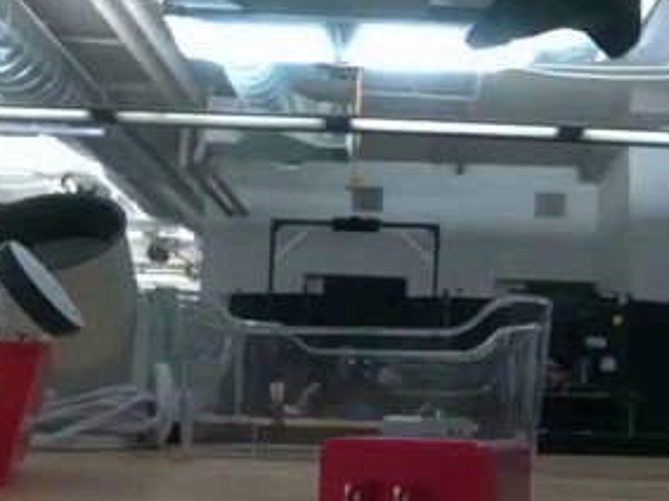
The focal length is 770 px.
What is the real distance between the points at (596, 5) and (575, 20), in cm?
2.6
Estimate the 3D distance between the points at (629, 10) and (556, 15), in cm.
4.5
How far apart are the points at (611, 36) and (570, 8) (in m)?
0.034
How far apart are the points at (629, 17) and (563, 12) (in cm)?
4.1
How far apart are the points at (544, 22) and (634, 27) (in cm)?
6.1
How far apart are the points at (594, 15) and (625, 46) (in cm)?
4.6
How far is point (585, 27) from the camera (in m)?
0.427
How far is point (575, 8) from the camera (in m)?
0.423
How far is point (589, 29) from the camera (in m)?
0.430
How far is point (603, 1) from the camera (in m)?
0.455
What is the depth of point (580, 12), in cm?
42.2
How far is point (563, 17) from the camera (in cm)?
42.3
